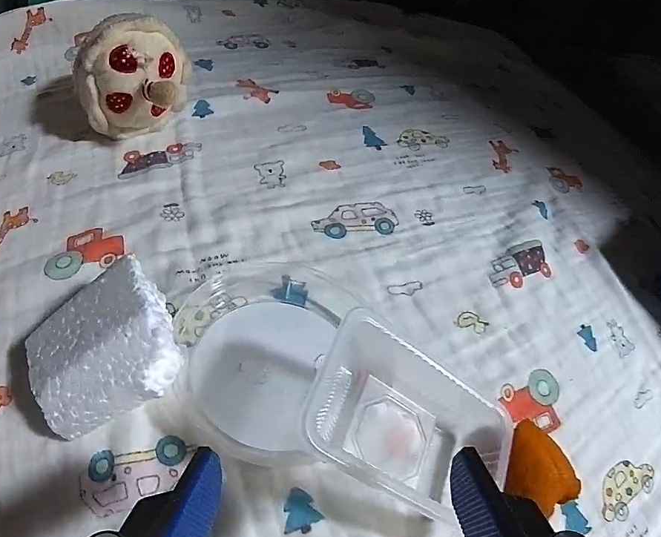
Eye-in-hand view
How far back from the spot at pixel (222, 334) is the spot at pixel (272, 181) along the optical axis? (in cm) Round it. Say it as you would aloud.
Eight centimetres

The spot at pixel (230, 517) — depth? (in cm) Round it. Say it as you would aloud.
Fifteen centimetres

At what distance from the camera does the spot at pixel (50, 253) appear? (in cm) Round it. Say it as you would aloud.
Twenty-two centimetres

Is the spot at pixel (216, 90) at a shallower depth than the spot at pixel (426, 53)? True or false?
True

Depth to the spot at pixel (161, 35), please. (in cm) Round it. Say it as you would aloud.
Twenty-six centimetres

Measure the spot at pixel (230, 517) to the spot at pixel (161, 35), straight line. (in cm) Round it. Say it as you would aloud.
Twenty-eight centimetres

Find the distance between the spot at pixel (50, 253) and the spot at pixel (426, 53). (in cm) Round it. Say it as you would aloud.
Forty-six centimetres

